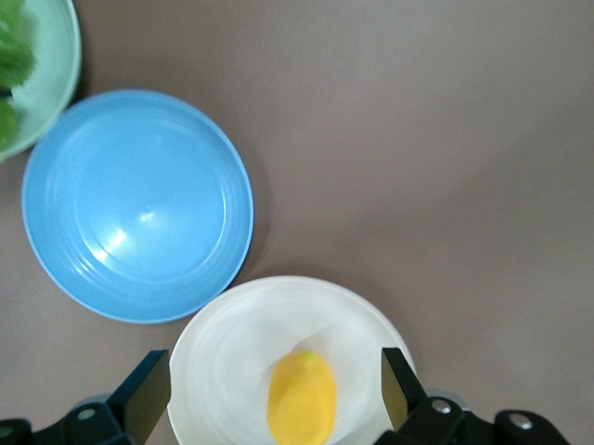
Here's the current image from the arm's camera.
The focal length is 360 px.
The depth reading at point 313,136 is 317 millimetres.
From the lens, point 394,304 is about 335 millimetres away.
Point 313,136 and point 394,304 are 172 millimetres apart.
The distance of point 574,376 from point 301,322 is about 265 millimetres.
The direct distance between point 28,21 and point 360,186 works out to 316 millimetres.
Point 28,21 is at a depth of 302 millimetres.
